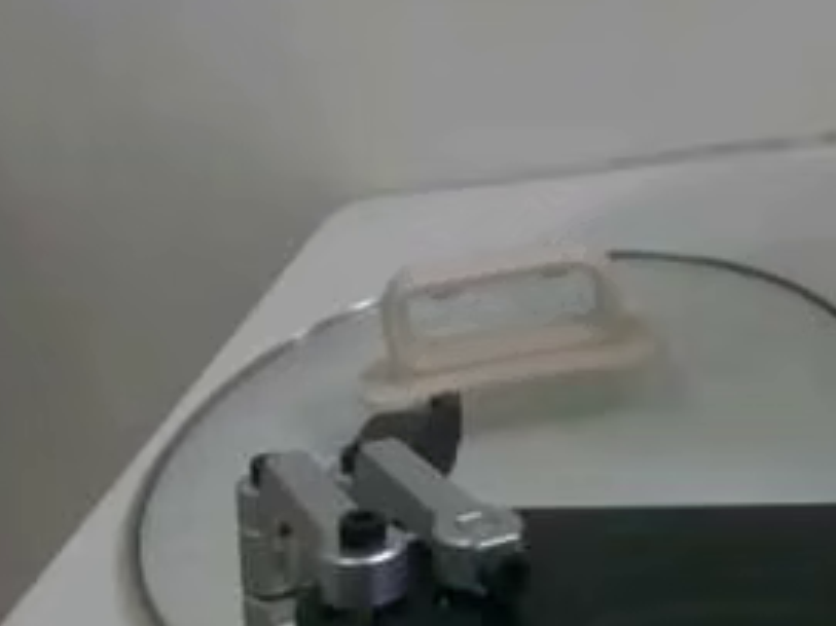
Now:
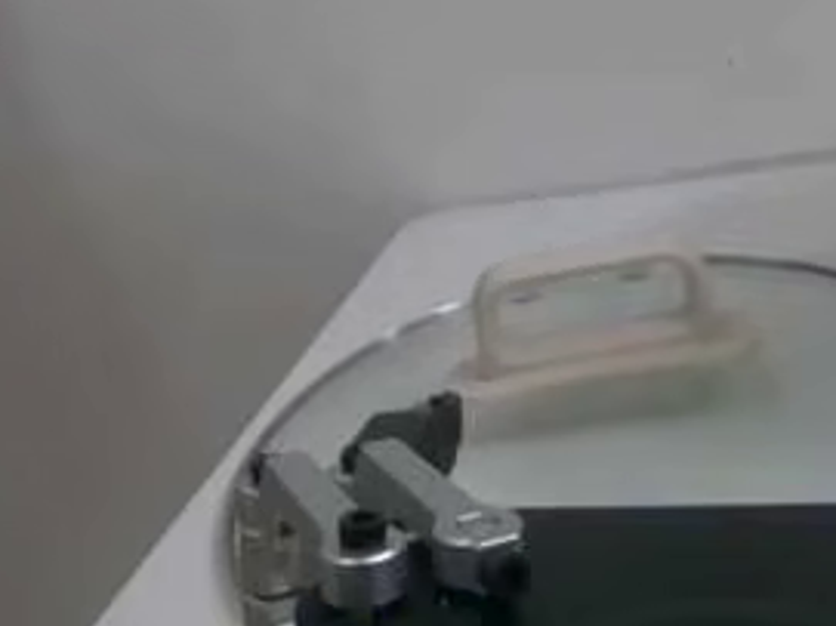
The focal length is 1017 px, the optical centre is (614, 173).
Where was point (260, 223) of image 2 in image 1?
[172, 210]
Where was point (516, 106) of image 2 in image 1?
[436, 94]
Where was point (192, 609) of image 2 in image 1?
[84, 625]
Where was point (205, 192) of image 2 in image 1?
[114, 178]
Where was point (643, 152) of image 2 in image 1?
[564, 142]
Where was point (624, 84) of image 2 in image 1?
[545, 74]
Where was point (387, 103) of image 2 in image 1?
[303, 89]
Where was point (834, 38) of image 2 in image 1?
[755, 32]
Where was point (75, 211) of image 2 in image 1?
out of view
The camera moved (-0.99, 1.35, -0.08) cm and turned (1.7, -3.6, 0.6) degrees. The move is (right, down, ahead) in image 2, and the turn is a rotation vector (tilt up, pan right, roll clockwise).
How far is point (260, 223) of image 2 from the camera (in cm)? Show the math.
Same point in image 1: (172, 210)
Lens distortion: small
With the camera's turn undone = (172, 210) rotated by (-1.7, 3.6, -0.6) degrees = (246, 243)
Disparity in y = 243 - 223 = 20 px
Pixels from centre = 243 - 173 = 70 px
Depth = (focal length * move down - pixels from centre * move ahead) / disparity = (1017 * 1.35 - 70 * (-0.08)) / 20 = (1372.95 - (-5.6)) / 20 = 1378.55 / 20 = 68.9 cm
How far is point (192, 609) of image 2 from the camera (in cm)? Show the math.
Same point in image 1: (84, 625)
Lens distortion: small
With the camera's turn undone = (84, 625) rotated by (-1.7, 3.6, -0.6) degrees = (161, 653)
Disparity in y = 653 - 609 = 44 px
Pixels from centre = 653 - 173 = 480 px
Depth = (focal length * move down - pixels from centre * move ahead) / disparity = (1017 * 1.35 - 480 * (-0.08)) / 44 = (1372.95 - (-38.4)) / 44 = 1411.35 / 44 = 32.1 cm
